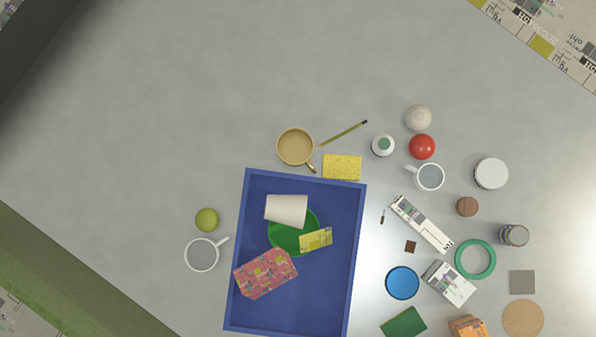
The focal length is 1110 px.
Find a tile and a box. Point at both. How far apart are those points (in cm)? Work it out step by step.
Tile: pixel (522, 282), depth ≈ 277.7 cm
Box: pixel (448, 283), depth ≈ 261.7 cm
Difference across the image ≈ 20.8 cm
Depth difference = 277.7 - 261.7 = 16.0 cm
Total distance = √(difference across the image² + depth difference²) = √(20.8² + 16.0²) = 26.2 cm
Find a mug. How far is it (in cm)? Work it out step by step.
Location: (426, 176)
Opposite edges: (423, 165), (424, 190)
Apparent size = √((424 - 423)² + (190 - 165)²) = 25 px
Real size ≈ 6.3 cm
Distance from the camera = focal length · real size / apparent size = 1110 · 6.3 / 25 = 279.7 cm
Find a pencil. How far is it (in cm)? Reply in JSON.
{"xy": [342, 133], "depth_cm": 279.1}
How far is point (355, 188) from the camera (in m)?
2.754
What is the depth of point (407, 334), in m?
2.740
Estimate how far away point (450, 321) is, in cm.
275.8
